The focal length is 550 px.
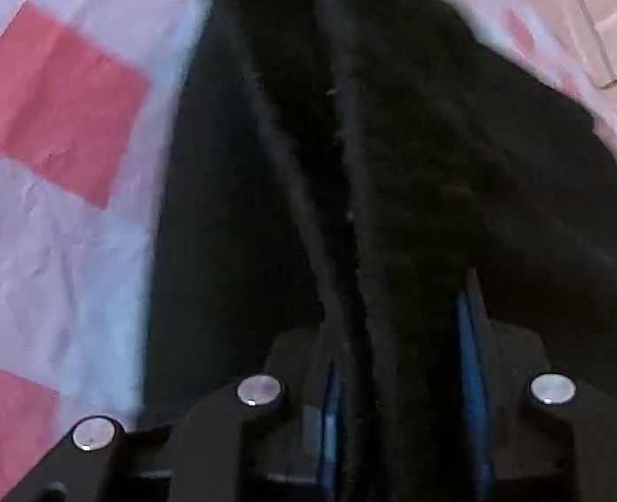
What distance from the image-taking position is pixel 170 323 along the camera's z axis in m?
0.151

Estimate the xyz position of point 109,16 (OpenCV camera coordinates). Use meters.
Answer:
(-0.074, -0.079, 0.174)

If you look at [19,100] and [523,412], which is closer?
[523,412]

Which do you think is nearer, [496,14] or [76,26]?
[76,26]

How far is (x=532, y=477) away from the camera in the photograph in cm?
6.6

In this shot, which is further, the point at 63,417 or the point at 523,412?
the point at 63,417

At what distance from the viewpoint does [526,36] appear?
1.645 ft

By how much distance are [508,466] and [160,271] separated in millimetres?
116

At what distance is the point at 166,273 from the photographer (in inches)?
6.20

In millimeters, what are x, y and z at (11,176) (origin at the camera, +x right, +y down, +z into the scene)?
(-85, -17, 138)

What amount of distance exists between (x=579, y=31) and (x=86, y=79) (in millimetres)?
1011

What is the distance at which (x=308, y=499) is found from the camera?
0.236 ft

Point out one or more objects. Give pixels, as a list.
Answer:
- black pants (377,189)

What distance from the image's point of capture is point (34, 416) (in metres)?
0.124

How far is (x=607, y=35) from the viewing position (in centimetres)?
84.3

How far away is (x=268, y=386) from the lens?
0.281 feet

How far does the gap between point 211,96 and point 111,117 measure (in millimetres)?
35

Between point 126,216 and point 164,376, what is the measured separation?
0.049 metres
